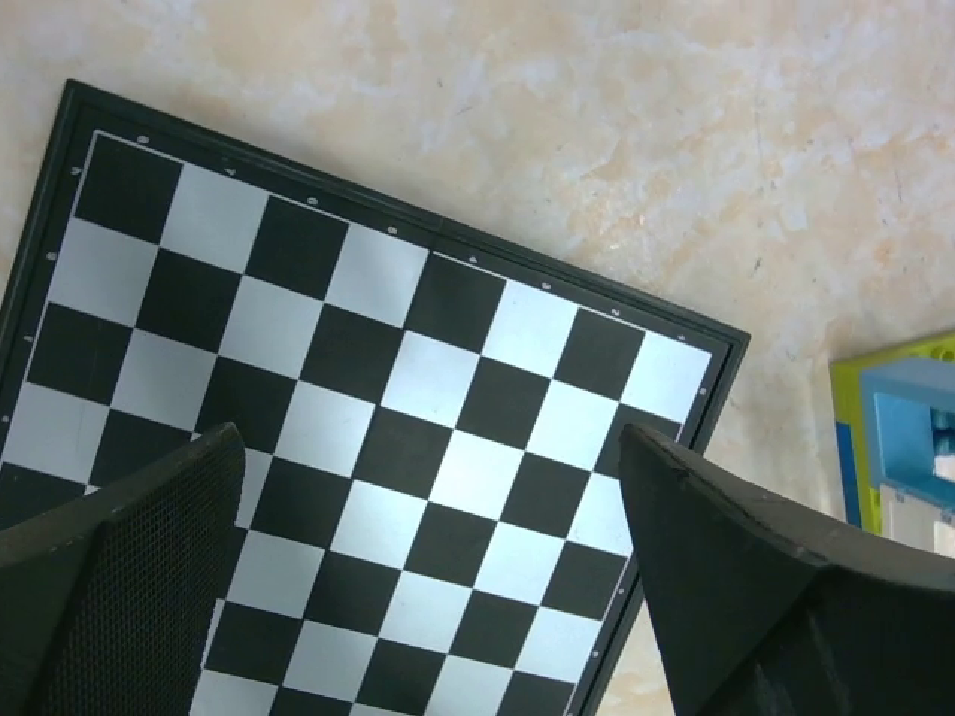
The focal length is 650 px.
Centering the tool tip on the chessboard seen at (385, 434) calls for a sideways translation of 0.8 inches left.
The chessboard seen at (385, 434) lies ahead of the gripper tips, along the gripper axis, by 3.1 inches.
